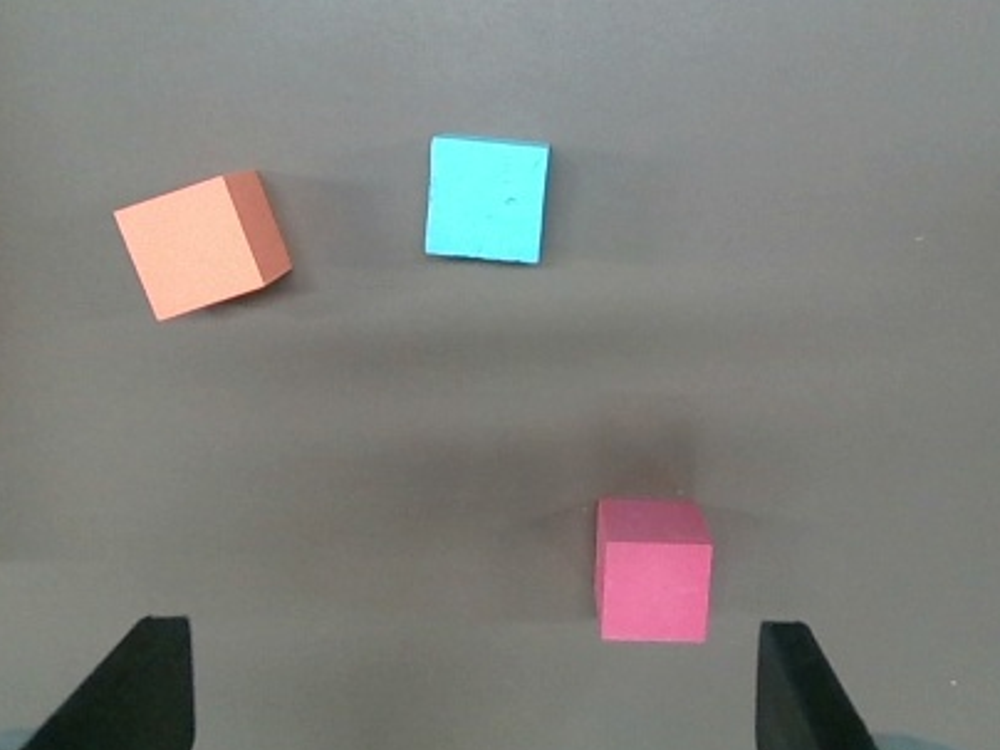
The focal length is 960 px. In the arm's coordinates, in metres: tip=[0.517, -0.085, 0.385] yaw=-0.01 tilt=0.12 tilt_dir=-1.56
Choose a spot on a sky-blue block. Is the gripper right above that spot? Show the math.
Sky-blue block: at (491, 181)
Where the gripper would land: (519, 250)
Gap right in the picture ≈ -0.012 m
Gap up in the picture ≈ 0.046 m
Picture right, in the arm's axes = (cos(yaw), sin(yaw)) = (cos(-0.01), sin(-0.01)) = (1.000, -0.010)
Picture up, in the arm's axes = (-sin(yaw), cos(yaw)) = (0.010, 1.000)
Move = gap right × picture right + gap up × picture up = -0.012 × (1.000, -0.010) + 0.046 × (0.010, 1.000) = (-0.012, 0.046) m
New position = tip + move = (0.517, -0.085) + (-0.012, 0.046) = (0.505, -0.039) m
Length of the move = √((-0.012)² + 0.046²) = 0.048 m
Lined up (within 0.02 m)? 0.048 ≥ 0.02, so no
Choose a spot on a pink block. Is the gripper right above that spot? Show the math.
Pink block: at (657, 548)
Where the gripper would land: (519, 250)
Gap right in the picture ≈ 0.072 m
Gap up in the picture ≈ -0.153 m
Picture right, in the arm's axes = (cos(yaw), sin(yaw)) = (cos(-0.01), sin(-0.01)) = (1.000, -0.010)
Picture up, in the arm's axes = (-sin(yaw), cos(yaw)) = (0.010, 1.000)
Move = gap right × picture right + gap up × picture up = 0.072 × (1.000, -0.010) + (-0.153) × (0.010, 1.000) = (0.070, -0.154) m
New position = tip + move = (0.517, -0.085) + (0.070, -0.154) = (0.587, -0.239) m
Length of the move = √(0.070² + (-0.154)²) = 0.169 m
Lined up (within 0.02 m)? 0.169 ≥ 0.02, so no
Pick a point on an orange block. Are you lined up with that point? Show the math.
Orange block: at (204, 243)
Where the gripper would land: (519, 250)
Gap right in the picture ≈ -0.157 m
Gap up in the picture ≈ 0.017 m
Picture right, in the arm's axes = (cos(yaw), sin(yaw)) = (cos(-0.01), sin(-0.01)) = (1.000, -0.010)
Picture up, in the arm's axes = (-sin(yaw), cos(yaw)) = (0.010, 1.000)
Move = gap right × picture right + gap up × picture up = -0.157 × (1.000, -0.010) + 0.017 × (0.010, 1.000) = (-0.157, 0.019) m
New position = tip + move = (0.517, -0.085) + (-0.157, 0.019) = (0.360, -0.066) m
Length of the move = √((-0.157)² + 0.019²) = 0.158 m
Lined up (within 0.02 m)? 0.158 ≥ 0.02, so no
